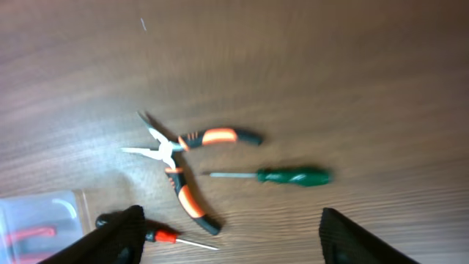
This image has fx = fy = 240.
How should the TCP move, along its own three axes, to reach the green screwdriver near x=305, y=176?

You'd move 7.2 cm right, 6.9 cm down and 12.6 cm forward.

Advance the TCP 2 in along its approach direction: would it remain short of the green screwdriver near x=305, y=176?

Yes

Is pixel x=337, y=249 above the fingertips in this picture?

No.

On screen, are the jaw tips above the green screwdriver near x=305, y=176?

No.

